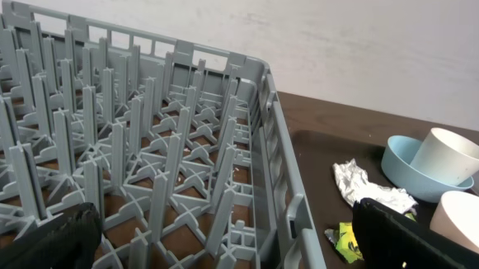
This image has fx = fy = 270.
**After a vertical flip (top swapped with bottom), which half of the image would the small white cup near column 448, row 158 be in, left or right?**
Right.

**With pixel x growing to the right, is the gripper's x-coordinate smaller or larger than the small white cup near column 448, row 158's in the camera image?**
Smaller.

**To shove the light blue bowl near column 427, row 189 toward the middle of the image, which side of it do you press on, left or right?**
Right.

